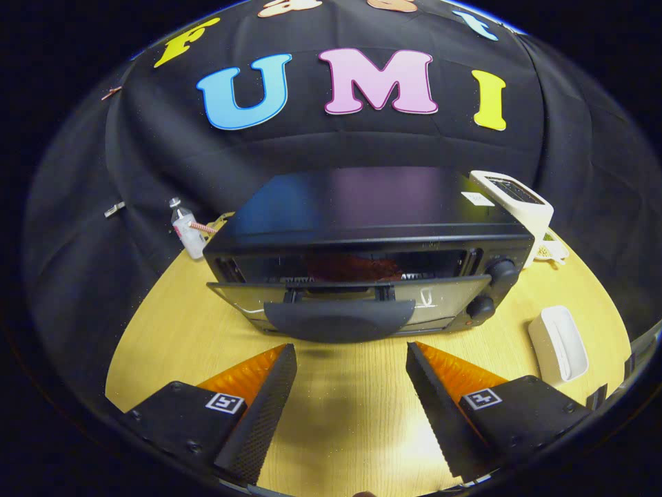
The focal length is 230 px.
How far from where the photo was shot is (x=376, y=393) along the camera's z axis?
0.212 meters

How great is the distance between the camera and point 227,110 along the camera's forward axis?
0.577 meters

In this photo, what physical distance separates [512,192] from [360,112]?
0.534 meters

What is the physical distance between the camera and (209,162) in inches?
27.44

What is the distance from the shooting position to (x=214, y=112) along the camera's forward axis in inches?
22.65

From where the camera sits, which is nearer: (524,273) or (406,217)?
(406,217)

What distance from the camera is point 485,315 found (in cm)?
19.3

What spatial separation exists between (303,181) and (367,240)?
0.195m

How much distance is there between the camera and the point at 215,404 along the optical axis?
6.2 centimetres

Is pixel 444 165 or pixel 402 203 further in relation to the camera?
pixel 444 165

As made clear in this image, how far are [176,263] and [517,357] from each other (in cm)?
79.2

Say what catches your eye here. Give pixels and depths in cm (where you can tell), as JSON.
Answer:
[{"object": "white oblong tray", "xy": [558, 346]}, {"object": "toaster oven door", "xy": [347, 297]}, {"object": "black toaster oven", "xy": [369, 248], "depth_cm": 17.3}, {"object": "worktop", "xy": [347, 414], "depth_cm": 19.4}, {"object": "small clear bottle", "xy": [185, 235]}]

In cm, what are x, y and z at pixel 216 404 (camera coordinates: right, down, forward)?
(-5.0, 7.2, 6.2)

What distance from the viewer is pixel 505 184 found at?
357 millimetres

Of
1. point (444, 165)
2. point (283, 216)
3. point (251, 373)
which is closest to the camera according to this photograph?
point (251, 373)

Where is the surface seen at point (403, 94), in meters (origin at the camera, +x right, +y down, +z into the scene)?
(0.219, -0.585, 0.543)

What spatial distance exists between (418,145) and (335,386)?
795 mm

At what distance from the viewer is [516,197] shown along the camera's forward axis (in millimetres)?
300
